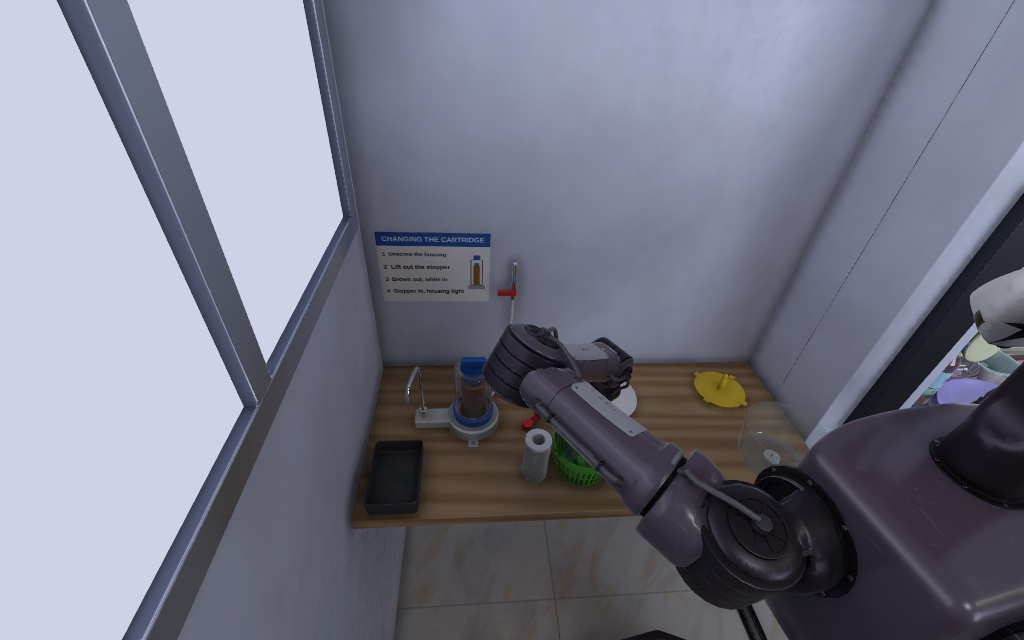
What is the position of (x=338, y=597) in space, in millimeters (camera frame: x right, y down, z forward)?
(-320, 512, 819)

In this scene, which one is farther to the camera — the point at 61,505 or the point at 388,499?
the point at 388,499

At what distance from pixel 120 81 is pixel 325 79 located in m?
0.475

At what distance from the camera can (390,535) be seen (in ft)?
4.450

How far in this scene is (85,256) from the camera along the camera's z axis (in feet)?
0.905

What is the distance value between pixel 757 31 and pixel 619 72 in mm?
255

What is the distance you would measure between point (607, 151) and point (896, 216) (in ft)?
1.904

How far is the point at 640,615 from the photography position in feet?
4.909

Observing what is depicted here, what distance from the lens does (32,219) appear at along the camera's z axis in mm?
242

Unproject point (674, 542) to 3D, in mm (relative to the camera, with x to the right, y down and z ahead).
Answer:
(156, 214, 426)

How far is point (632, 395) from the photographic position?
3.896 feet

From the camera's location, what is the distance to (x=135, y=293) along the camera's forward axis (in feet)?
1.040

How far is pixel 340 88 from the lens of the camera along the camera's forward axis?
816mm

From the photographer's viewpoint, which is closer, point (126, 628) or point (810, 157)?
point (126, 628)

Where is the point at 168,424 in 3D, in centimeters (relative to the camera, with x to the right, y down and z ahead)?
(-27.2, 8.3, 35.2)

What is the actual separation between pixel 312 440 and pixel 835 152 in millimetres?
1182

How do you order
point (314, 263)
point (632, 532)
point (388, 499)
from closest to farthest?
1. point (314, 263)
2. point (388, 499)
3. point (632, 532)

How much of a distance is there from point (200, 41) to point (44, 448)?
13.83 inches

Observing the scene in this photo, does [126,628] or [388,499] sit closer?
[126,628]

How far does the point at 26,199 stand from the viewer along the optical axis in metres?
0.239

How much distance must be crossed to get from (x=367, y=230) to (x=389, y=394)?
1.399ft

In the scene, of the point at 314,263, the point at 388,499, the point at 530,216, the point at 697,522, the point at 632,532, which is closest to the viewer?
the point at 697,522

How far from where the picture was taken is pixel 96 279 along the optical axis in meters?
0.284
